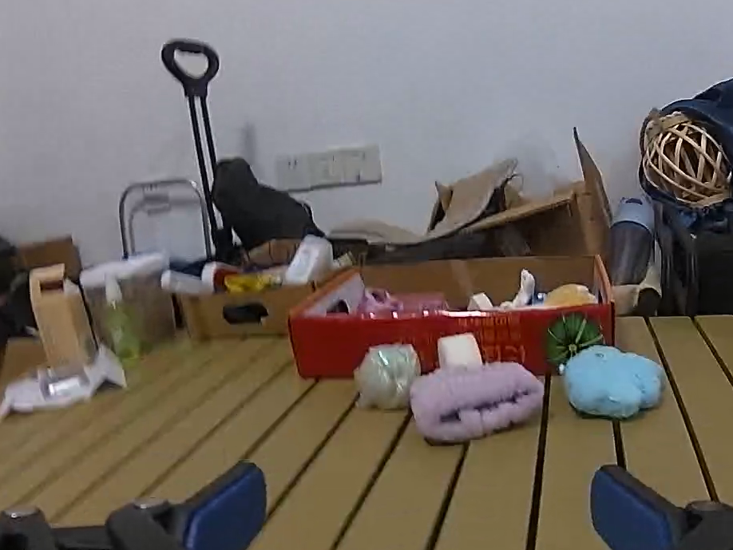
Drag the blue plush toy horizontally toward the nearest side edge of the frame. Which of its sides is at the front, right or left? Right.
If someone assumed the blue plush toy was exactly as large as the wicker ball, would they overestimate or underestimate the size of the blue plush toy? Overestimate.
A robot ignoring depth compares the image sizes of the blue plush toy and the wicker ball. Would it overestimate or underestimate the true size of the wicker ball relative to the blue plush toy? Underestimate.
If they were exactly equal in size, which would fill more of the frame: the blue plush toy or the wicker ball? The blue plush toy.
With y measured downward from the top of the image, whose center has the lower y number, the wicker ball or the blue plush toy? The wicker ball.
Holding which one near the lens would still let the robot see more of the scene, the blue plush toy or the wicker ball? The blue plush toy.
